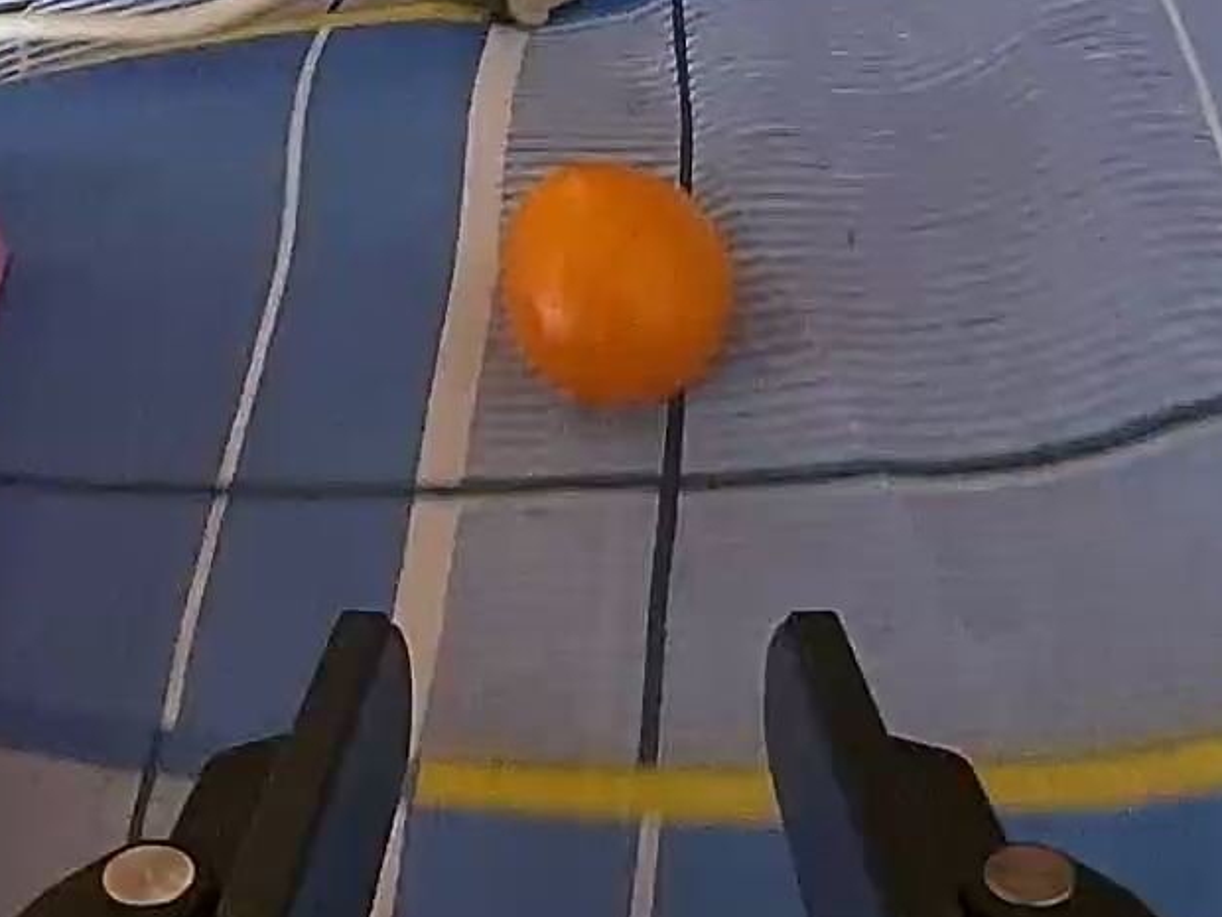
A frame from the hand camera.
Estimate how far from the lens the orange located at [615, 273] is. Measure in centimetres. 17.1 cm.
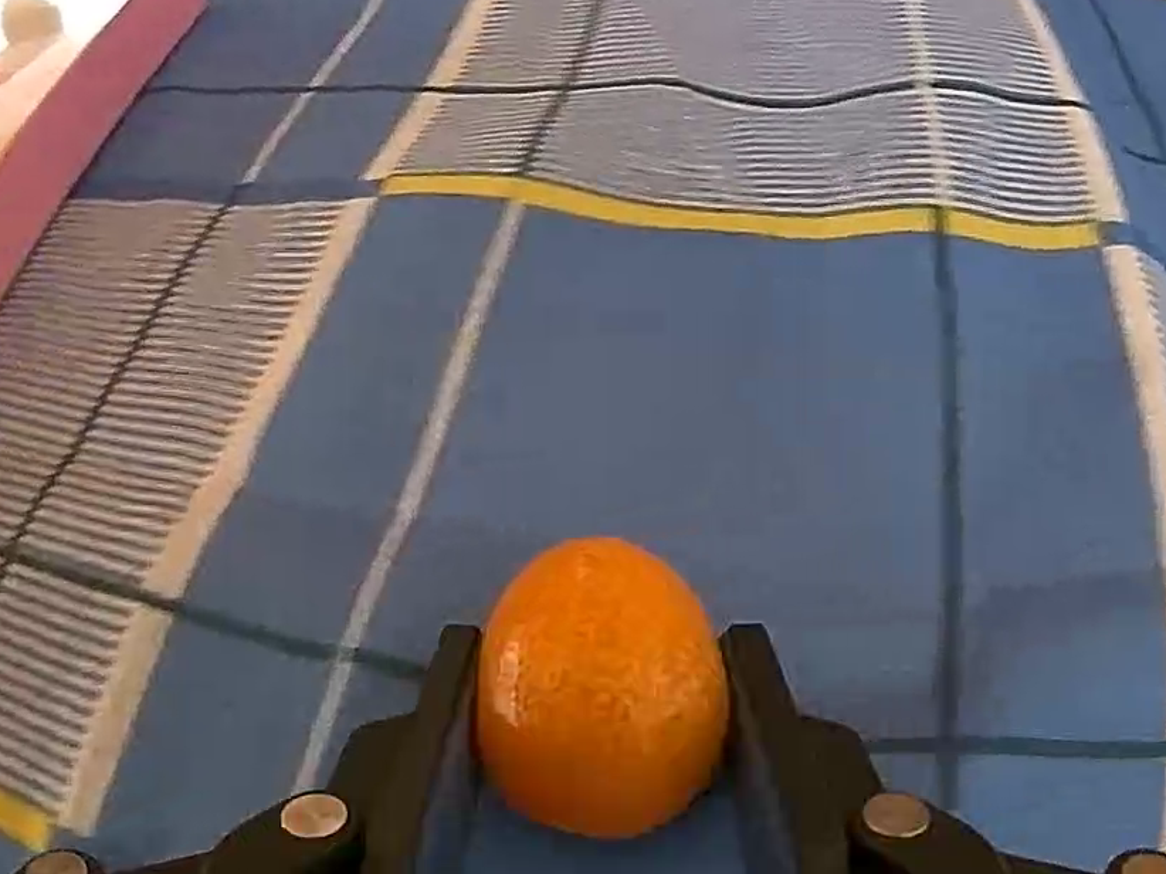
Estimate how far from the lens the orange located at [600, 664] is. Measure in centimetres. 9.8 cm.
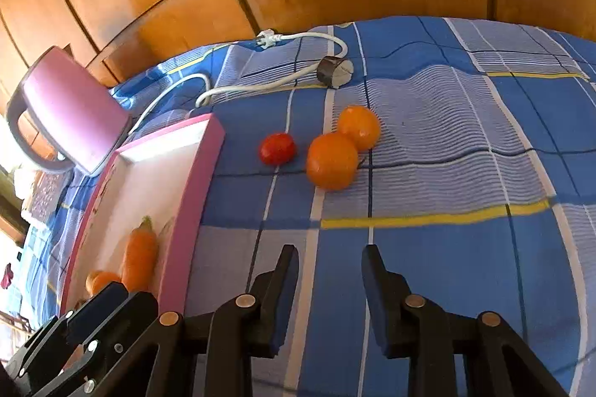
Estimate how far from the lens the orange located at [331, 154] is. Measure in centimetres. 16.5 cm.
